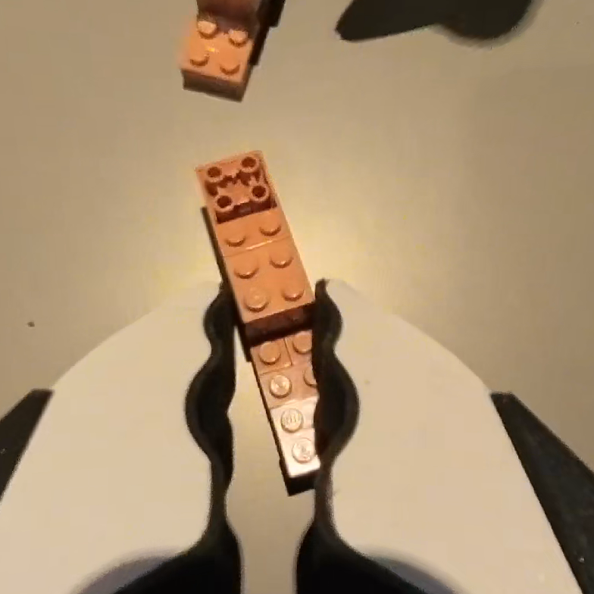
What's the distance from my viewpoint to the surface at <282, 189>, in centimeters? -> Around 15.6cm.
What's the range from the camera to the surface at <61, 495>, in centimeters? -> Estimated at 7.3cm.
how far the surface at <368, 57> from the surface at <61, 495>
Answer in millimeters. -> It comes to 138mm.
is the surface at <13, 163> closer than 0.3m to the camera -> Yes
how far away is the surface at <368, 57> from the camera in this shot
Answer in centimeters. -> I'd say 16.8cm.
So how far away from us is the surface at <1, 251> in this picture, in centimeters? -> Close to 14.8cm.
